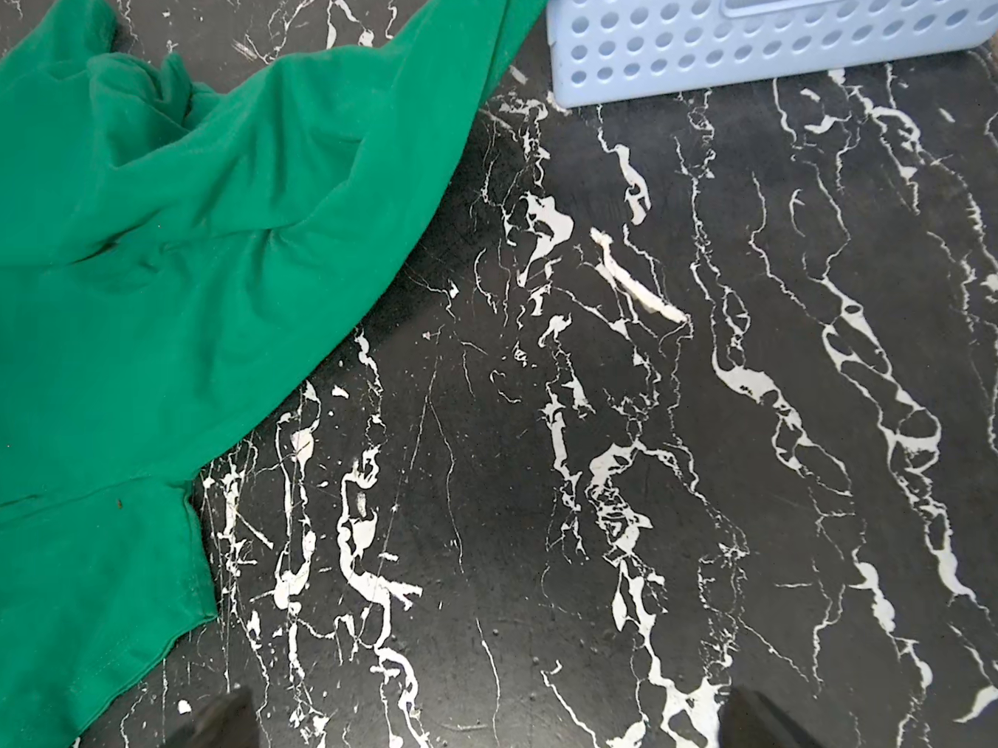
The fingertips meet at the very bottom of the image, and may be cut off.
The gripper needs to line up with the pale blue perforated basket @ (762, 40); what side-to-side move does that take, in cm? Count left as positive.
-14.4

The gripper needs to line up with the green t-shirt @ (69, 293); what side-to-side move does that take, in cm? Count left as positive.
28.4

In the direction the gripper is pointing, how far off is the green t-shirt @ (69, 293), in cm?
27.2

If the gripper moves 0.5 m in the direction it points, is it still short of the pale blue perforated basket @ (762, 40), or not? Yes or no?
No

